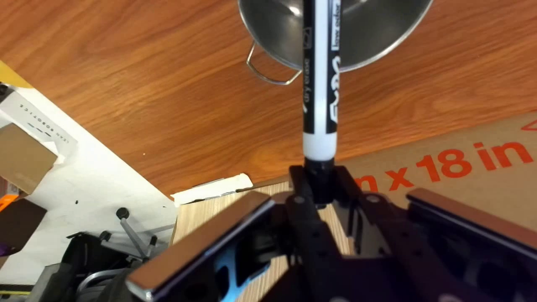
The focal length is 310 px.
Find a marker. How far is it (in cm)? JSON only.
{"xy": [321, 27], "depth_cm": 13.4}
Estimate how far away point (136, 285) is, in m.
0.08
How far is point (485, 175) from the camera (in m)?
0.26
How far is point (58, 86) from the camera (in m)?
0.28
